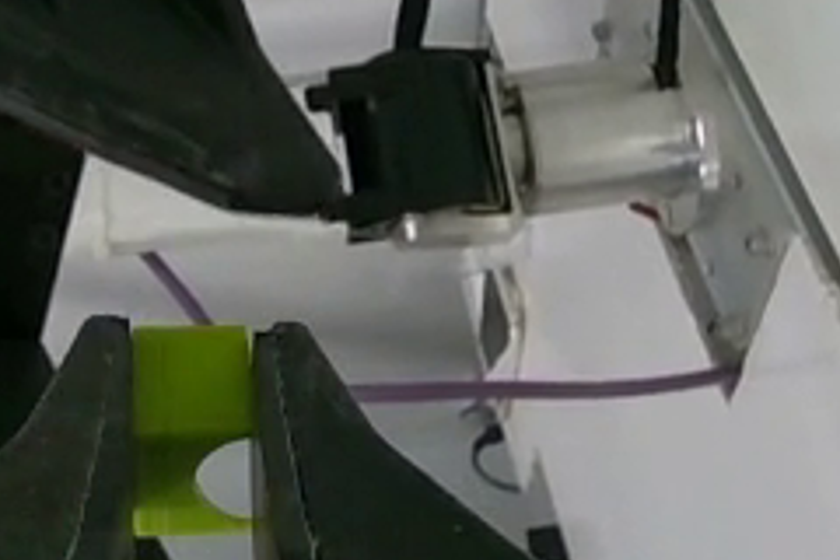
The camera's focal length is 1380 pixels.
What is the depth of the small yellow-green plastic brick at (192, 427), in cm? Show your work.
True size ≈ 2.0 cm
Edge pixels: (192, 327), (192, 533)
Size in the image = 533 - 327 = 206 px
Depth = focal length * true size / size in the image = 1380 * 2.0 / 206 = 13.4 cm
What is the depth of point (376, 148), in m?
0.572
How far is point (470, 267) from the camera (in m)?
1.137
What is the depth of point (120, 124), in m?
0.148
